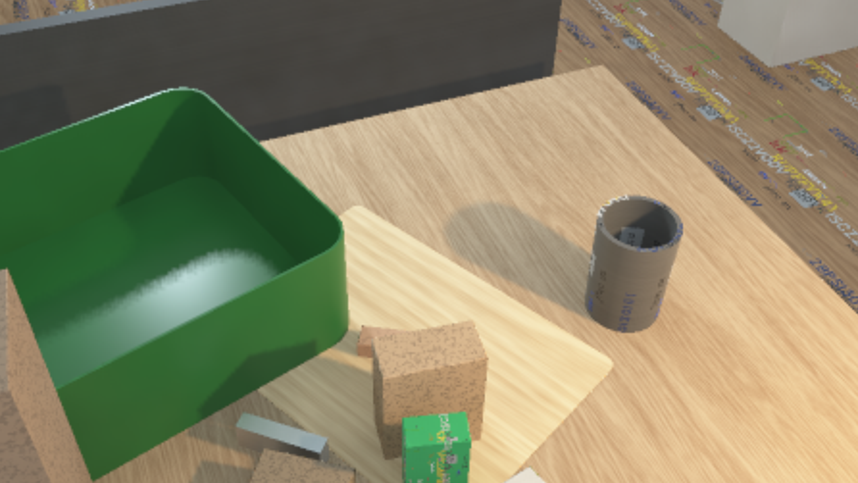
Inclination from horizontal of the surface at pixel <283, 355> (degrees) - 90 degrees
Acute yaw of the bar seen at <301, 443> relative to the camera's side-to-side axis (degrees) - 19 degrees
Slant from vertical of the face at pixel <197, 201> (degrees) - 90 degrees
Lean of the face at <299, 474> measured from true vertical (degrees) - 90 degrees
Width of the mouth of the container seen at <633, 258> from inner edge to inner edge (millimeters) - 57 millimetres
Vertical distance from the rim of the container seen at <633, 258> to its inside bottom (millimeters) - 89 millimetres
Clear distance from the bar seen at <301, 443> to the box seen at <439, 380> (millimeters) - 38 millimetres
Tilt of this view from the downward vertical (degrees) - 47 degrees
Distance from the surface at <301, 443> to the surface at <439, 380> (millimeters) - 112 millimetres
